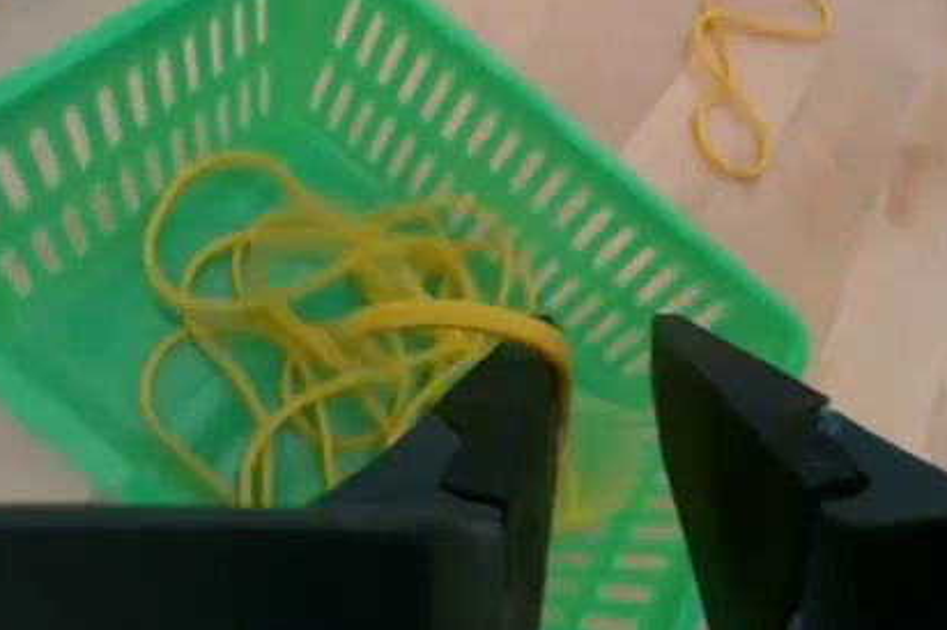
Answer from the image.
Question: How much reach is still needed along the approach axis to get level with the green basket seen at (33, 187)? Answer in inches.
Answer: 1.3 in.

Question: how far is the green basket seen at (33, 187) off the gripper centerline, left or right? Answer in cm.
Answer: Left: 10.2 cm.

